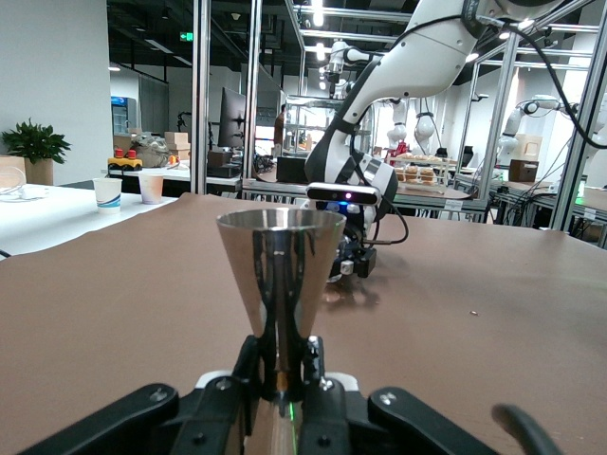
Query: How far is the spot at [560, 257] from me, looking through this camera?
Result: about 83.4 centimeters
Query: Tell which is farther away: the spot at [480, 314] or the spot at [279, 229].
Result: the spot at [480, 314]
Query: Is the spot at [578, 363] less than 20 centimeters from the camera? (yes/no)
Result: no
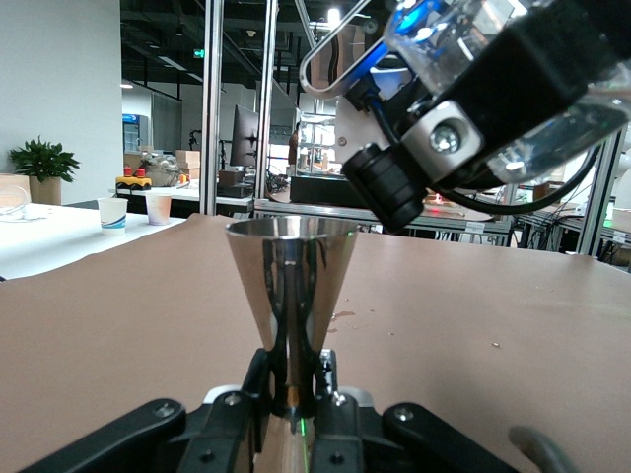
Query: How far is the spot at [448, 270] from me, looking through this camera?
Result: about 82.5 centimeters
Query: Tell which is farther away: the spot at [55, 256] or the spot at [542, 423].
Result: the spot at [55, 256]
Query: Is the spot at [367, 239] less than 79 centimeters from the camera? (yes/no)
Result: no
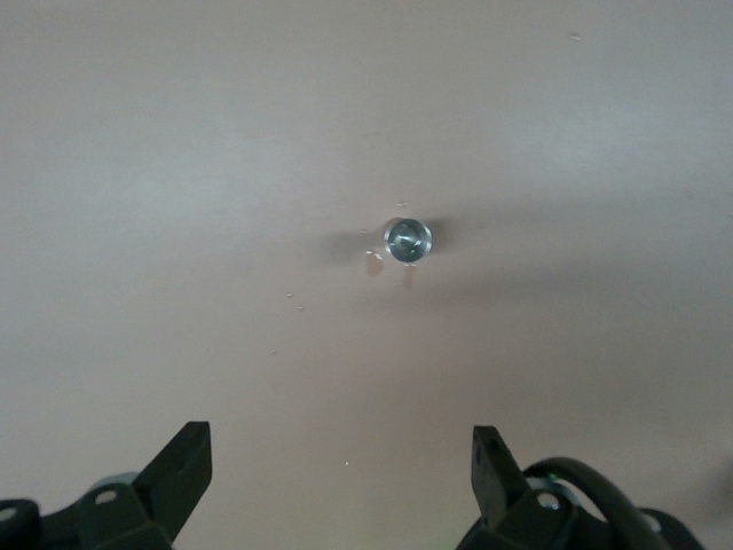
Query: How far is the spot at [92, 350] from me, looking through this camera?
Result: about 61.2 centimeters
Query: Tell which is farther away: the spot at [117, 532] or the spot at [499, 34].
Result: the spot at [499, 34]
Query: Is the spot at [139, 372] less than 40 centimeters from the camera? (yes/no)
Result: no
